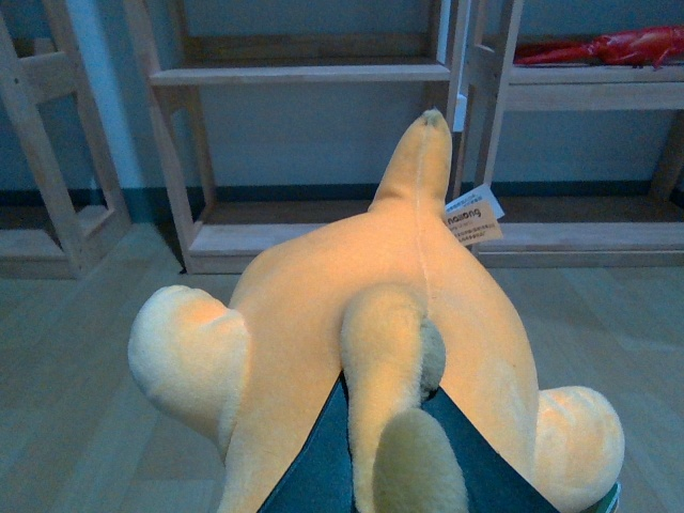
| the yellow-orange plush toy at (374,300) depth from viewpoint | 0.086m. |
| pixel (52,484) depth beyond pixel (424,262) | 0.485m. |
